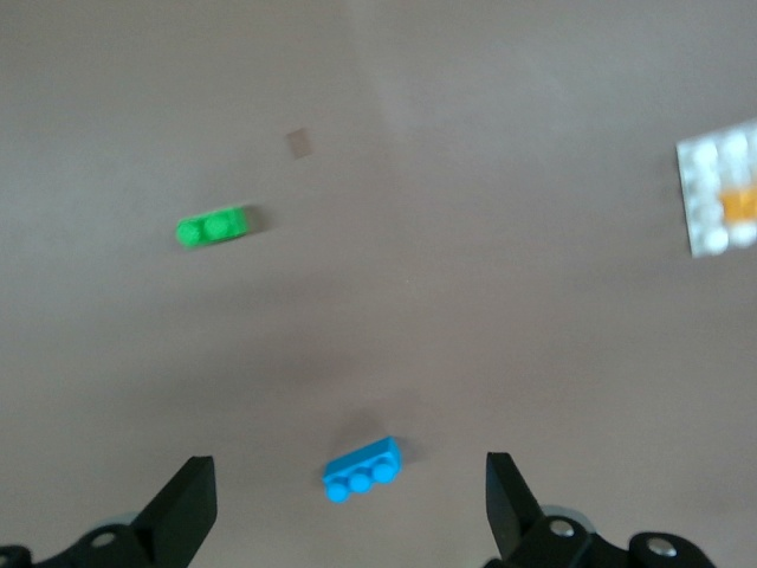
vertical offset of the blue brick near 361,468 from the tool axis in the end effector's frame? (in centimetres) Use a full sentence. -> For the arm to point straight at the blue brick near 361,468, its up/down shift in the gripper frame is 19.4 cm down.
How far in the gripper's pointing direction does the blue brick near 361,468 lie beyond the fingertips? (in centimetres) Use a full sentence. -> Along the tool axis, the blue brick near 361,468 sits beyond the tool tip by 38.7 cm.
